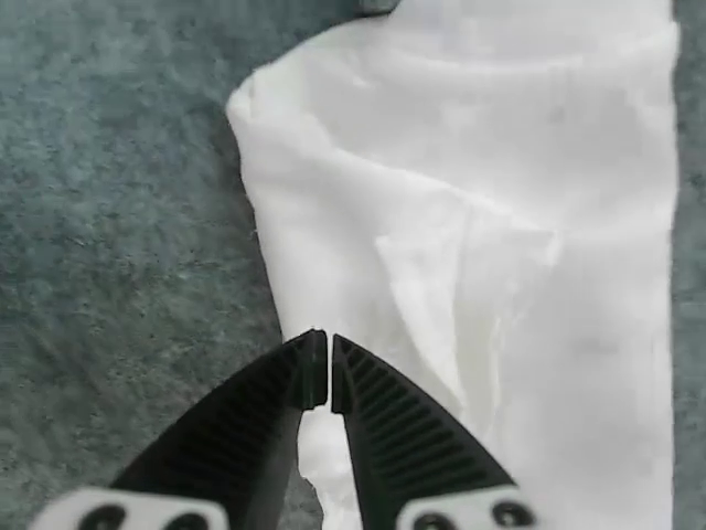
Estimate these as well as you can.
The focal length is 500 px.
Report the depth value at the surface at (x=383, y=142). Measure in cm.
14.5
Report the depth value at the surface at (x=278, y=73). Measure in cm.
14.0
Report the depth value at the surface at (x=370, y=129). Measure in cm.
14.3
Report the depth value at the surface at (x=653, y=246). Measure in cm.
16.4
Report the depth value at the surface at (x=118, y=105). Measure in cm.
14.6
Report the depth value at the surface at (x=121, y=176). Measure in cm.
15.4
